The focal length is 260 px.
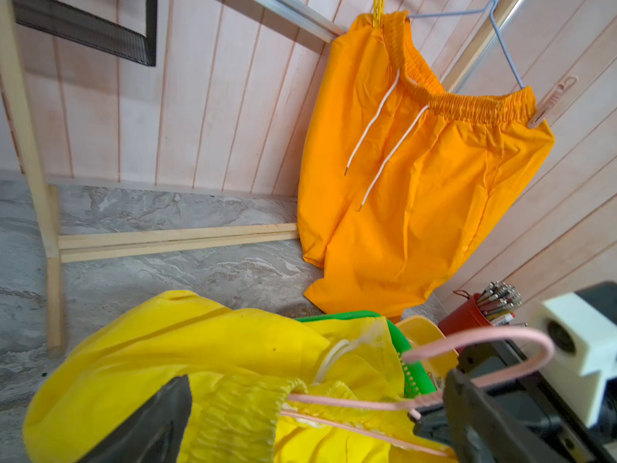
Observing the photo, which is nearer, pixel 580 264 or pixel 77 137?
pixel 77 137

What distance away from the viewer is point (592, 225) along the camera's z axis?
0.531 m

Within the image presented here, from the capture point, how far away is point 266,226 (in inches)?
21.87

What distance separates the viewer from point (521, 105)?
1.263 ft

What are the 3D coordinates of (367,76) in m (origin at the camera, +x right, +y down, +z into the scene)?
(0.111, -0.271, 0.488)

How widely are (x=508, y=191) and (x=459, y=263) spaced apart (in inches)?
5.41

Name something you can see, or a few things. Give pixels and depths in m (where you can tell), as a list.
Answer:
- yellow clothespin (376,10)
- orange shorts (412,180): 0.489 m
- pale blue wire hanger (506,48)
- pale pink clothespin (552,100): 0.356 m

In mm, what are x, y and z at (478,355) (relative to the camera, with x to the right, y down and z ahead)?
(142, 97, 209)

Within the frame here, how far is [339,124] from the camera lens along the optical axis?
54.2cm

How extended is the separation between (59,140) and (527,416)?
2.170ft

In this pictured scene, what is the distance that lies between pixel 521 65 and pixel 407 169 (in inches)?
17.45

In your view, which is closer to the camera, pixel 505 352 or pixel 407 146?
pixel 505 352

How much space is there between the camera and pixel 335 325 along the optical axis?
361 mm

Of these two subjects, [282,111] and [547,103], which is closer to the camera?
[547,103]

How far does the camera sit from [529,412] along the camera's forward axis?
0.162m

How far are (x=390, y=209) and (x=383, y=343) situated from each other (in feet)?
0.872

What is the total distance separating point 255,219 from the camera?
603mm

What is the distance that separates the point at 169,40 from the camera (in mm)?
419
